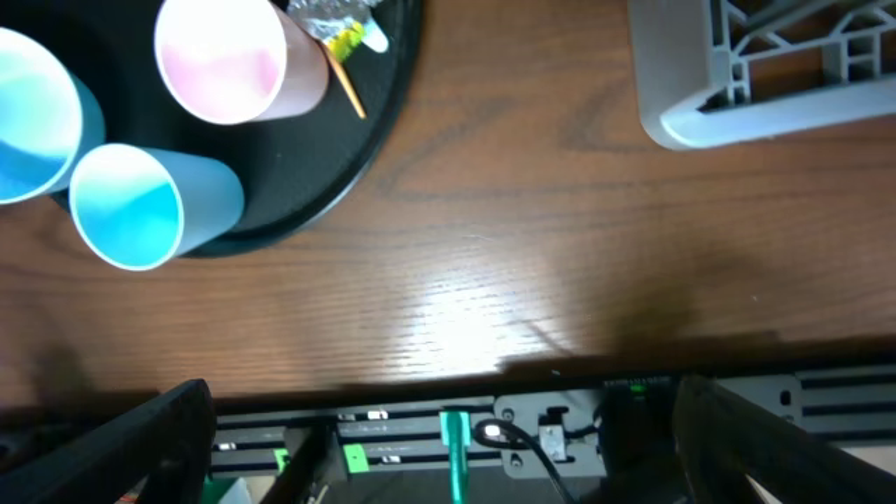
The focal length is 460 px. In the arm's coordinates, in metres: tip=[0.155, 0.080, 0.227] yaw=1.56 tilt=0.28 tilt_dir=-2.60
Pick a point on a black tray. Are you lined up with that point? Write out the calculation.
Black tray: at (300, 158)
Where the gripper would land: (496, 236)
Gap right in the image ≈ -0.145 m
Gap up in the image ≈ 0.054 m
Image right, in the arm's axes = (cos(yaw), sin(yaw)) = (cos(1.56), sin(1.56)) = (0.011, 1.000)
Image up, in the arm's axes = (-sin(yaw), cos(yaw)) = (-1.000, 0.011)
Move = gap right × image right + gap up × image up = -0.145 × (0.011, 1.000) + 0.054 × (-1.000, 0.011) = (-0.056, -0.144) m
New position = tip + move = (0.155, 0.080) + (-0.056, -0.144) = (0.099, -0.064) m
Distance to move = √((-0.056)² + (-0.144)²) = 0.155 m
Lined up (within 0.02 m)? 0.155 ≥ 0.02, so no
